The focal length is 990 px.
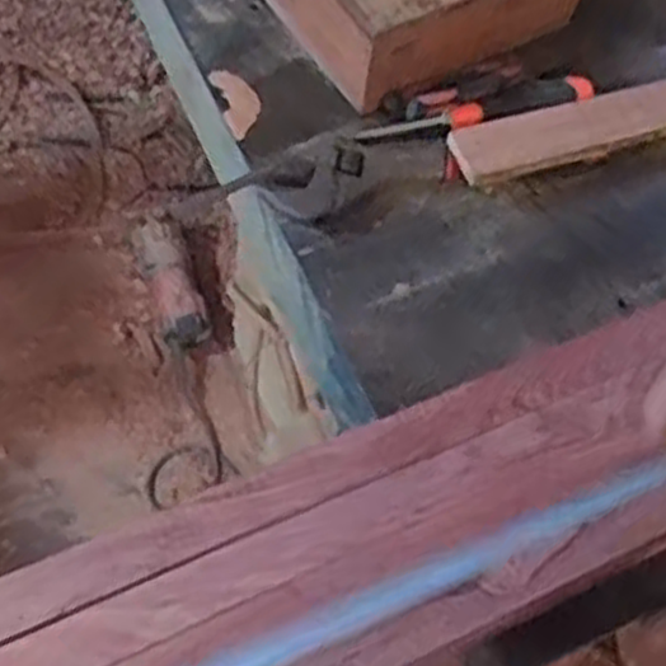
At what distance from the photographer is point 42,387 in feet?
4.718

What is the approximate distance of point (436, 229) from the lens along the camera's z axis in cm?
70.0

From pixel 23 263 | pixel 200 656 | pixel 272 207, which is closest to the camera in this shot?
pixel 200 656

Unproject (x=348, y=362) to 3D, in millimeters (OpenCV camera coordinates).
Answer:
(11, 20, 664)

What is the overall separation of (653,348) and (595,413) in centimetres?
5.4

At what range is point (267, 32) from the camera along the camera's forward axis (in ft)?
2.532

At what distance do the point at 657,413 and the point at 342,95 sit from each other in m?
0.368

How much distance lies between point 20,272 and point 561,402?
112.6 centimetres

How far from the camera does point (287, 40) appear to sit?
766 millimetres

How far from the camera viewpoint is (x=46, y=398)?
1432 mm

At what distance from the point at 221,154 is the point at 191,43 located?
93 millimetres

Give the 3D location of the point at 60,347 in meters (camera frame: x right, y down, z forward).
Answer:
(-0.403, 0.022, 1.464)

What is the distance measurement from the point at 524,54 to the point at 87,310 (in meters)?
0.906

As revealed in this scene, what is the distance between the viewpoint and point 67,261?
151.3cm

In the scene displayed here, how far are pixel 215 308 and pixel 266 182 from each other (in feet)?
2.847

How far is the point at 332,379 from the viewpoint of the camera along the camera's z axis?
69.2 centimetres

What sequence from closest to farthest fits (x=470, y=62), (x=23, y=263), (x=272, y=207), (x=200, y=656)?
(x=200, y=656) < (x=272, y=207) < (x=470, y=62) < (x=23, y=263)

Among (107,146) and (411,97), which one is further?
(107,146)

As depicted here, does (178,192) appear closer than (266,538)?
No

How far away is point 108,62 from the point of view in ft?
5.325

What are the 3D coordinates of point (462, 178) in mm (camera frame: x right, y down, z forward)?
(92, -111, 709)

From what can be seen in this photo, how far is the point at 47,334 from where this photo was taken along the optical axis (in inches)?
57.62

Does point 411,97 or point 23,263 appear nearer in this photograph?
point 411,97
